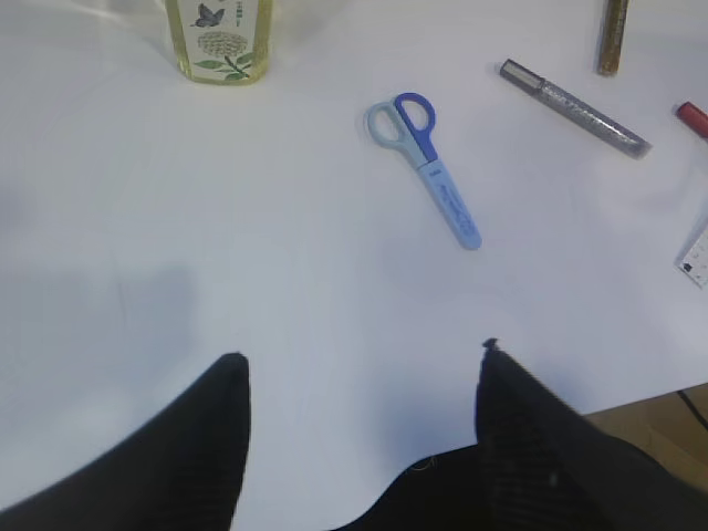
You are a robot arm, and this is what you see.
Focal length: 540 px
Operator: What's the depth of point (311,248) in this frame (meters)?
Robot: Approximately 0.356 m.
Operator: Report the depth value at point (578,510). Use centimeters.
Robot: Maybe 7.2 cm.
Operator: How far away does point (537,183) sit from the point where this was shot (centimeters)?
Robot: That's 40.3 cm.
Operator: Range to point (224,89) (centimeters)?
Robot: Roughly 36.9 cm.
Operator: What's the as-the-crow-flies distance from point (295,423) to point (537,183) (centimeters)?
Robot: Best guess: 24.1 cm.
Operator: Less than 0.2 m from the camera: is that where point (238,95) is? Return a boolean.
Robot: false
